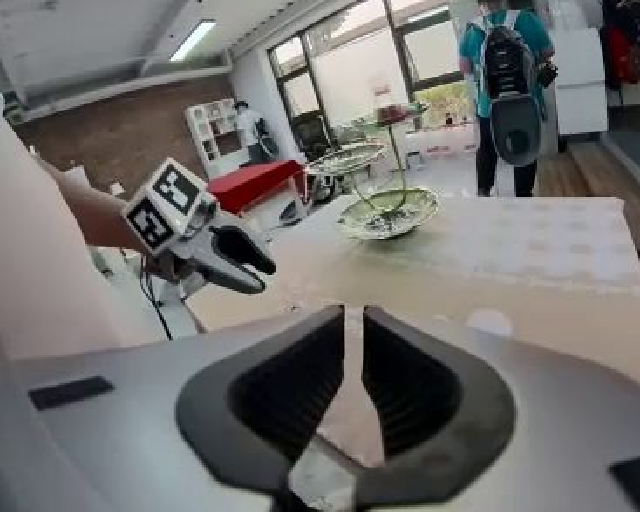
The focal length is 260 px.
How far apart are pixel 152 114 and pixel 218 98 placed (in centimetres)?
137.3

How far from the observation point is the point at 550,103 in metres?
1.692

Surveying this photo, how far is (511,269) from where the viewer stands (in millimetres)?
366

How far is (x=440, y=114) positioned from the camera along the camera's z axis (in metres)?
2.999

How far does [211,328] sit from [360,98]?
405.3 cm

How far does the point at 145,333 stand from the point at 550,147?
160.03 inches

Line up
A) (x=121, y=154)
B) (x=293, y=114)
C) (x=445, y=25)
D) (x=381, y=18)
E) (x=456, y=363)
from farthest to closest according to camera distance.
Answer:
(x=293, y=114) > (x=121, y=154) > (x=381, y=18) > (x=445, y=25) > (x=456, y=363)

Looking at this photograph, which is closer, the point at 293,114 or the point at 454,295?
the point at 454,295

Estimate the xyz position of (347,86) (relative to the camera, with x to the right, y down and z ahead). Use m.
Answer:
(0.387, -2.654, 3.560)

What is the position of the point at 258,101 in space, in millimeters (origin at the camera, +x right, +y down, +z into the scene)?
(-1279, -2908, 4522)

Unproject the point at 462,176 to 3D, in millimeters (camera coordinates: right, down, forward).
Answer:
(1484, -772, 2398)

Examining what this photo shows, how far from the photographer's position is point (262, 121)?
466.2 centimetres

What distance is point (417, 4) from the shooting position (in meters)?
2.263

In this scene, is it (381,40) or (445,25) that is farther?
(381,40)

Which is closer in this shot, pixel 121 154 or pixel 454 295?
pixel 454 295

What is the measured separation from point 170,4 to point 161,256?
3667 mm

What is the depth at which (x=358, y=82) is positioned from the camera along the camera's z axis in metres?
3.421

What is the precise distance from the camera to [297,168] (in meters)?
1.935

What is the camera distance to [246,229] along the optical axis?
387 mm

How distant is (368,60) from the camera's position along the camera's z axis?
3118 millimetres

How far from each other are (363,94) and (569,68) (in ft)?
9.346

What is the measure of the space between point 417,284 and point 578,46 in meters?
2.863

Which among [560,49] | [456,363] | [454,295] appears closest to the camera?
[456,363]
